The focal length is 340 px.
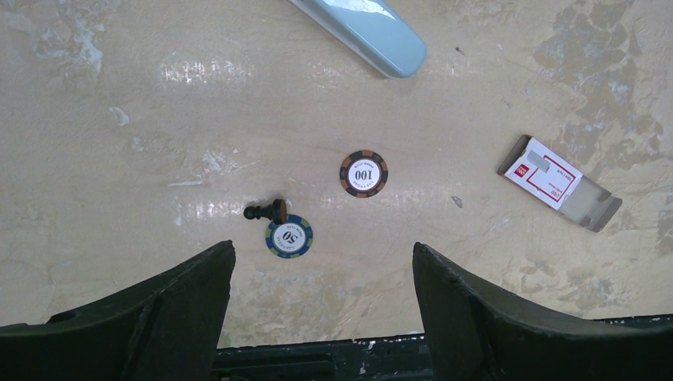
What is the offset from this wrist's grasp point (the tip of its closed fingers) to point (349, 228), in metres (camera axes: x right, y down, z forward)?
(0.015, 0.006, 0.148)

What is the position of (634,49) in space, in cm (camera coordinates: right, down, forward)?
(24.4, -12.0, 28.2)

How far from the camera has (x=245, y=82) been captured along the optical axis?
248mm

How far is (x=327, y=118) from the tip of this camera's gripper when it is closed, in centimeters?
14.3

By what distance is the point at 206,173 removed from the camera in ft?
0.868

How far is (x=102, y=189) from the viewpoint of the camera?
25.7 centimetres

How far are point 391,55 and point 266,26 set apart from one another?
9.2cm

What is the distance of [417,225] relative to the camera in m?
0.304

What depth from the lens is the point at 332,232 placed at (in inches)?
11.60

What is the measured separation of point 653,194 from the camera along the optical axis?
1.081 feet

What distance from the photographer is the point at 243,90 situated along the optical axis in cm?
25.0

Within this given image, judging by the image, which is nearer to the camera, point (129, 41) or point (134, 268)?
point (129, 41)

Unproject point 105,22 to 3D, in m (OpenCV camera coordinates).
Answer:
(-0.158, -0.114, 0.225)

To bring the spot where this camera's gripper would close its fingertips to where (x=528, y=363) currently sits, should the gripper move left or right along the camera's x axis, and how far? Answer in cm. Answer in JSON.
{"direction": "right", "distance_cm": 4.1}

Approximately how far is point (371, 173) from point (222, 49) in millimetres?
144

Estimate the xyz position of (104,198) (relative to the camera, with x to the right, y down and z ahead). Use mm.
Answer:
(-183, 4, 259)

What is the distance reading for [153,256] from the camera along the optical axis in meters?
0.279

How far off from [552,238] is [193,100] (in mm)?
343

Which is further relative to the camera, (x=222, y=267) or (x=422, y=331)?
(x=422, y=331)

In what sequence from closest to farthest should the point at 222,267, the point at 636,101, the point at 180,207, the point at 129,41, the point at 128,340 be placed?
the point at 128,340 → the point at 222,267 → the point at 129,41 → the point at 180,207 → the point at 636,101

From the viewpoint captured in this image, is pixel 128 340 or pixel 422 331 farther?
pixel 422 331

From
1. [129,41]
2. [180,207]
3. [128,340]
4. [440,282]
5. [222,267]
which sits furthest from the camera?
[180,207]

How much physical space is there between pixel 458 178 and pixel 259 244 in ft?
0.591

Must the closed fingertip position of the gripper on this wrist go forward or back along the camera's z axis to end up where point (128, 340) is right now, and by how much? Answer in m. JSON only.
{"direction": "back", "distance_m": 0.076}

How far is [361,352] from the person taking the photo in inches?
13.22

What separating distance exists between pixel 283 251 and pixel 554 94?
264 mm

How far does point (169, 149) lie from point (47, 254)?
13.2cm
